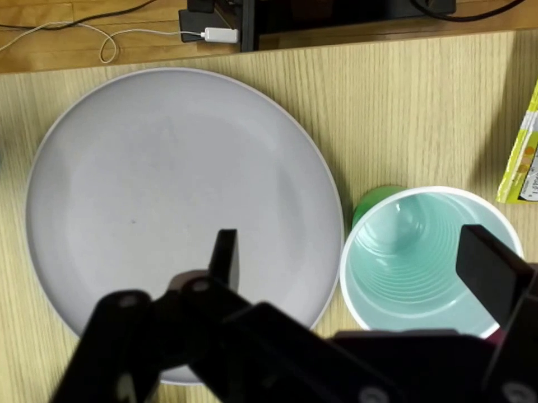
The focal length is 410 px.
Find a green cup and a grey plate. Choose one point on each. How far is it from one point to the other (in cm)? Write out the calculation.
Green cup: at (407, 252), depth ~ 32.3 cm
Grey plate: at (178, 168), depth ~ 33.4 cm
Difference across the image ~ 19.5 cm
Depth difference = 33.4 - 32.3 = 1.1 cm
Distance = sqrt(difference across the image**2 + depth difference**2) = sqrt(19.5**2 + 1.1**2) = 19.5 cm
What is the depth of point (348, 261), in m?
0.240
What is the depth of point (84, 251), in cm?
35.4
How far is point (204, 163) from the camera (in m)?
0.331
